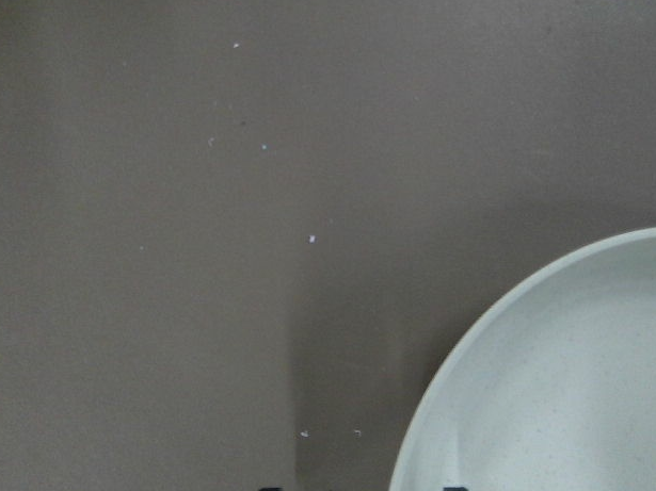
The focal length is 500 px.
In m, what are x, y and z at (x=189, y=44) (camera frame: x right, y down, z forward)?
(-0.047, -0.069, 0.170)

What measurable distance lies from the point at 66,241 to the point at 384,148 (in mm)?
112

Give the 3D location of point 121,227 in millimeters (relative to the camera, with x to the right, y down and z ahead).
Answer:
(-69, -6, 165)

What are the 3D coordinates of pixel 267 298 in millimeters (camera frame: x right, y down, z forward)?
(-21, 18, 169)

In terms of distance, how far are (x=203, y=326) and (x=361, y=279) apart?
0.183 feet

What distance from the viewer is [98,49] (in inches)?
6.58

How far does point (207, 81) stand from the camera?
0.558 feet

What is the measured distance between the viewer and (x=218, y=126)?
0.170 m

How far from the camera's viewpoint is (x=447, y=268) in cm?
17.6

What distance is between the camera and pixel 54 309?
162 mm

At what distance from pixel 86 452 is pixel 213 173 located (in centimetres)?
10.1

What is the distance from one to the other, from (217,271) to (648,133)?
0.166m

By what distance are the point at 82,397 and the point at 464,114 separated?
163 mm

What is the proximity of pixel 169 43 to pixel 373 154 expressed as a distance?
80 mm

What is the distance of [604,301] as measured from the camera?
0.570ft

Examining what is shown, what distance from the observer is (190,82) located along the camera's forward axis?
17.0cm

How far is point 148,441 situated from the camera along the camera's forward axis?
0.163m

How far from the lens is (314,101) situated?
173mm
